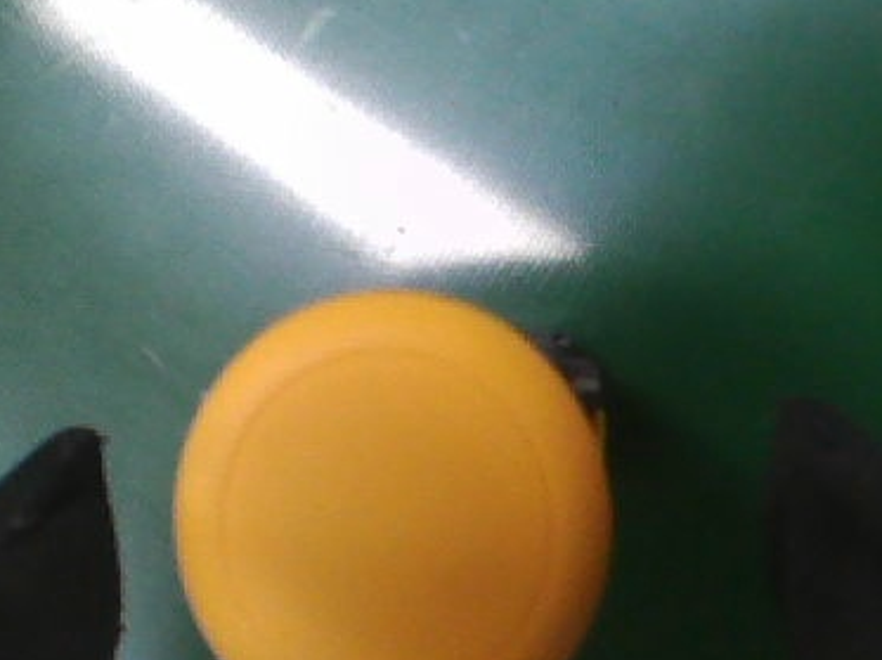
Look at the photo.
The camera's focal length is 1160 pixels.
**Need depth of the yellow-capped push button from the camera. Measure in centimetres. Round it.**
around 10 centimetres

